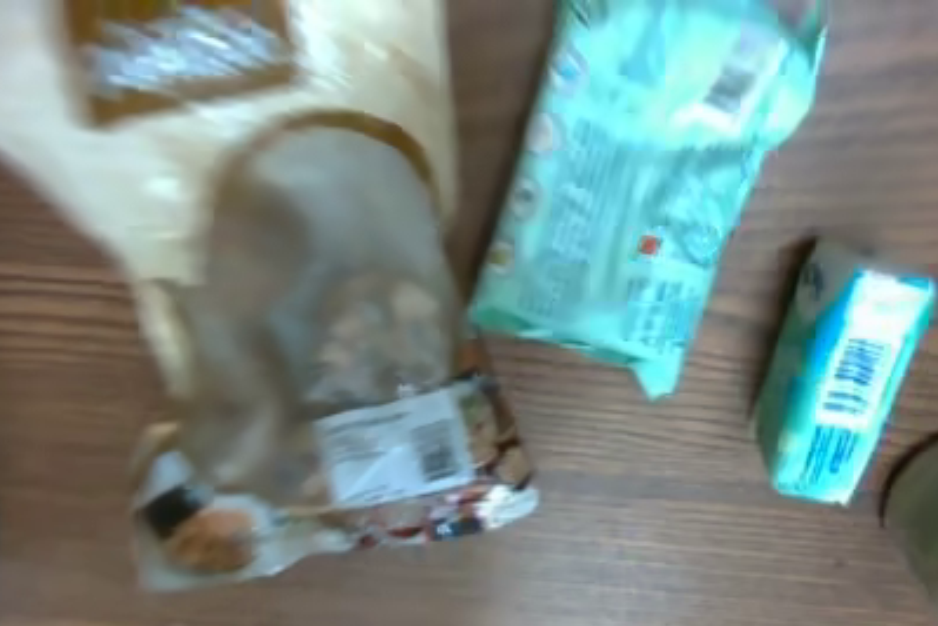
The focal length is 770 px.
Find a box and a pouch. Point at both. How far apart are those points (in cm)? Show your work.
Box: pixel (842, 375), depth ≈ 22.5 cm
Pouch: pixel (657, 175), depth ≈ 23.0 cm
Difference in the image plane ≈ 8.1 cm
Depth difference = 23.0 - 22.5 = 0.5 cm
Distance = sqrt(difference in the image plane^2 + depth difference^2) = sqrt(8.1^2 + 0.5^2) = 8.1 cm
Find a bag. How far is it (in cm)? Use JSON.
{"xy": [316, 354], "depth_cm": 24.7}
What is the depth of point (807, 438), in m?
0.234
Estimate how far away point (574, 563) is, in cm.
31.5
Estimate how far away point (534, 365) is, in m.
0.282
